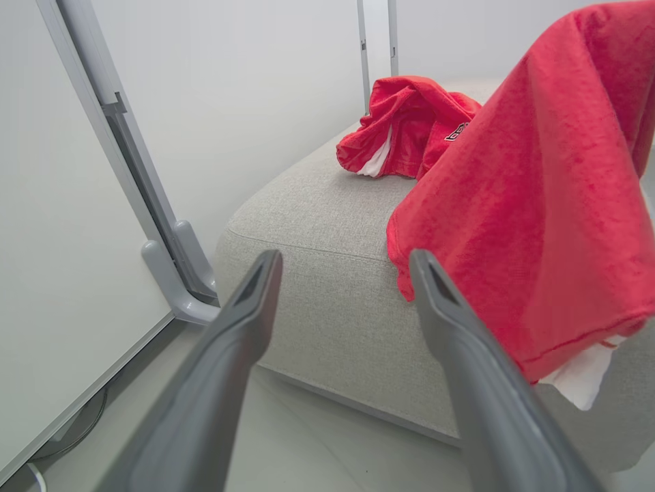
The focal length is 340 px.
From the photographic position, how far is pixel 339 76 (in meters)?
1.205

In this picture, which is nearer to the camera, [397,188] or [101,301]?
[397,188]

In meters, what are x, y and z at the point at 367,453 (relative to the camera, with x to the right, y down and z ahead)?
(0.062, 0.317, 0.509)

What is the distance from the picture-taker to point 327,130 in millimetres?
1195

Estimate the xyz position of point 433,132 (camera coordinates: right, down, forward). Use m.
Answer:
(0.121, -0.129, 0.366)

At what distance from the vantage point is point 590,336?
131 millimetres

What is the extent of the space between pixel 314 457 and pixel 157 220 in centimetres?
52.4

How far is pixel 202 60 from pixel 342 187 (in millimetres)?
491

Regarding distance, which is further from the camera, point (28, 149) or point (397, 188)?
point (28, 149)

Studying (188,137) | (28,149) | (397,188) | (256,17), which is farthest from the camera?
(256,17)

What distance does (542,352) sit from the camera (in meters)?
0.171

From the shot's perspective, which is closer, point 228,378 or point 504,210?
point 228,378

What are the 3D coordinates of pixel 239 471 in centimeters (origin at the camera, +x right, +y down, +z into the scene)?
(-13.4, 34.4, 52.1)

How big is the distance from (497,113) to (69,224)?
61.9cm

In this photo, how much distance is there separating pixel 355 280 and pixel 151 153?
0.507m

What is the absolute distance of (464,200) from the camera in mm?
212

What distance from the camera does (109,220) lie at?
1.956ft

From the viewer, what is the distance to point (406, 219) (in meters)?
0.267

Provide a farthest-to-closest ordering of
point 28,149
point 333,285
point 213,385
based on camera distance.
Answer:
point 28,149
point 333,285
point 213,385

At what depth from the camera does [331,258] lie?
36.9 centimetres

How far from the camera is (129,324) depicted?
65.6 cm

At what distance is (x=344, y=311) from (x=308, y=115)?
863mm

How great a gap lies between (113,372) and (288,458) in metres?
0.366
